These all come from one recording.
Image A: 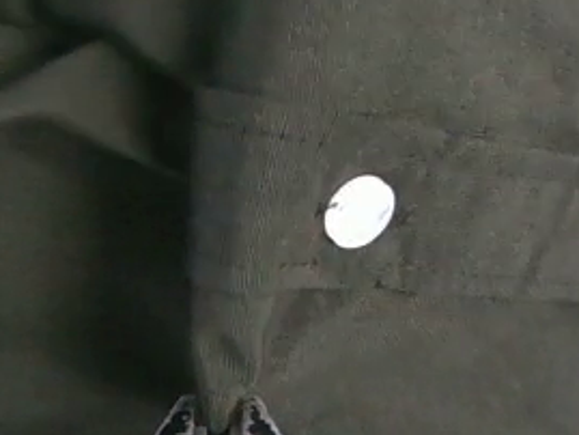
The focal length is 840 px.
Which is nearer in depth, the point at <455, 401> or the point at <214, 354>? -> The point at <214, 354>.
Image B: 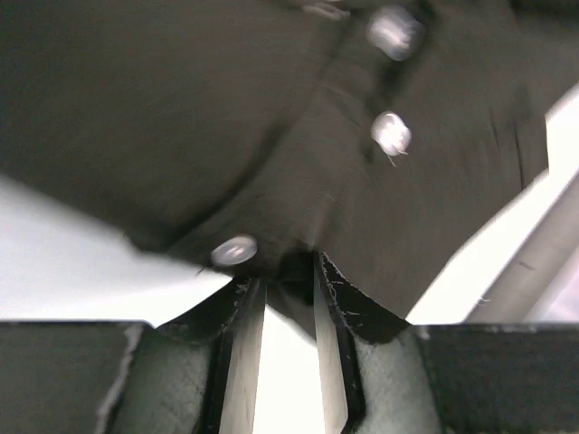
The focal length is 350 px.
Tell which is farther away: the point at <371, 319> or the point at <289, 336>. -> The point at <289, 336>.
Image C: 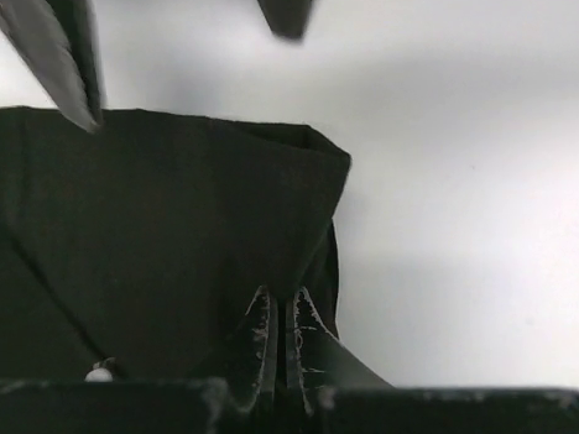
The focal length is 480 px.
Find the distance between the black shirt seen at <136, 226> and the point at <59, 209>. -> 40 mm.
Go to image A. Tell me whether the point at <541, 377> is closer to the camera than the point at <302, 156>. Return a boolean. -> False
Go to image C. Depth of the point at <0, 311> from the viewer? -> 214 mm.
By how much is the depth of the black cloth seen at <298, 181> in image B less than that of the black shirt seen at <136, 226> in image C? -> 38 mm.
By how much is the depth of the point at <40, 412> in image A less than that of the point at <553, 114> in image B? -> 92 mm.
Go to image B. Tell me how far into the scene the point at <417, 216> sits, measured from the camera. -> 207 mm.
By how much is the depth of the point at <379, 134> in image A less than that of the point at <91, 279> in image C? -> 67 mm.
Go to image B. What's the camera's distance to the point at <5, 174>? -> 101 mm.
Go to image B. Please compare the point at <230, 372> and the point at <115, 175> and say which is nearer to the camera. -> The point at <230, 372>.
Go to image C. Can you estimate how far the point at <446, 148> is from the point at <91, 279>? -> 152 mm.
